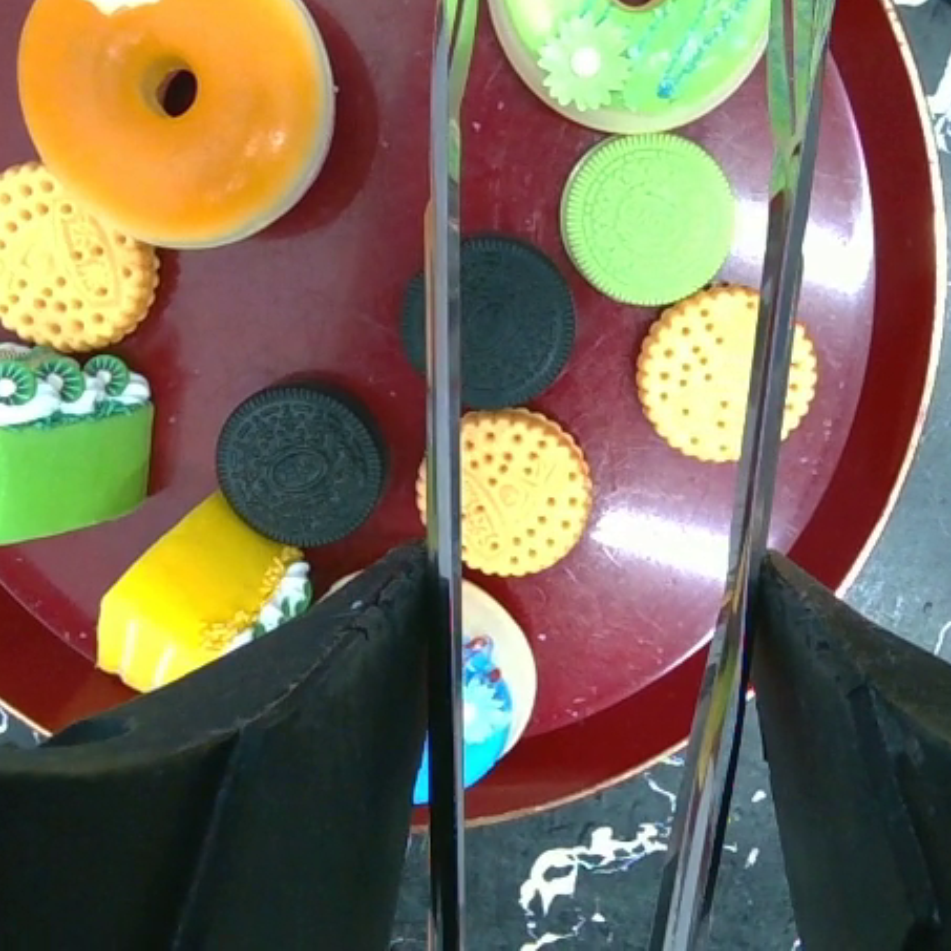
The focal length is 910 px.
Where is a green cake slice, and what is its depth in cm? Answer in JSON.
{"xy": [26, 437], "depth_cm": 21.2}
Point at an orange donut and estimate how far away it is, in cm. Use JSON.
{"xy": [173, 87], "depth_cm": 21.8}
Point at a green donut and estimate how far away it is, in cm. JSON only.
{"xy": [635, 15], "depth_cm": 19.4}
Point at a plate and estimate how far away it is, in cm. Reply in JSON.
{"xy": [907, 364], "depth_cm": 23.5}
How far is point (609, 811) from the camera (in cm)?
29.5
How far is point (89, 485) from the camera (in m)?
0.231
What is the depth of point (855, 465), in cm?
25.1
